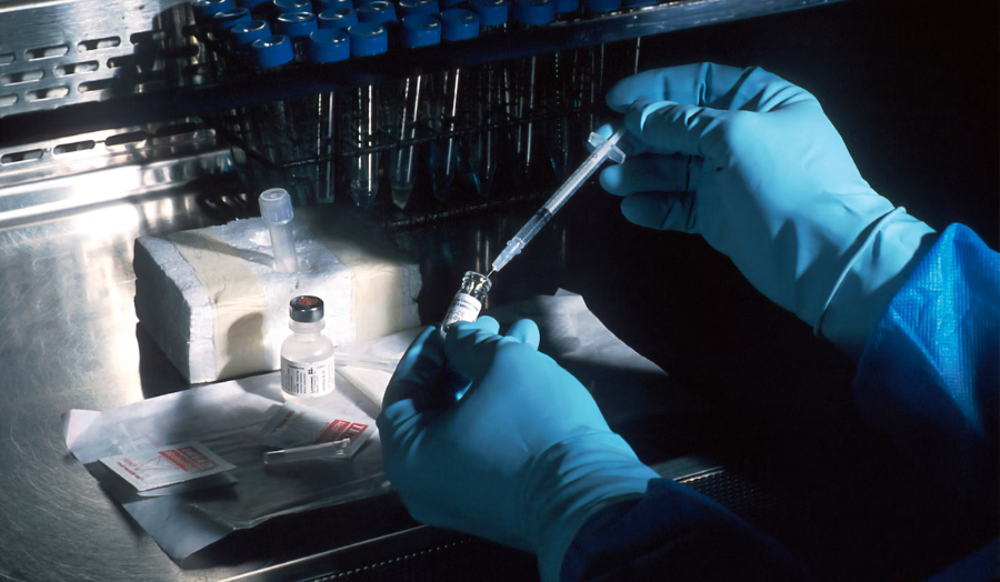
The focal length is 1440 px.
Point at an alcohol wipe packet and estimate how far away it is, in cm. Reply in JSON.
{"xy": [167, 464], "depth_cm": 71.1}
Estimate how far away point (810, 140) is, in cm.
76.1
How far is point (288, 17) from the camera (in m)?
0.813
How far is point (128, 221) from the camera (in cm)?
91.8
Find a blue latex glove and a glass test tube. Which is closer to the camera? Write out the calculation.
Blue latex glove: at (765, 193), depth ~ 75.4 cm
Glass test tube: at (409, 102), depth ~ 88.1 cm
Compare the depths: 75.4 < 88.1
Answer: blue latex glove
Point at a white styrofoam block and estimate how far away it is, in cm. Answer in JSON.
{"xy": [250, 243], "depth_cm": 82.9}
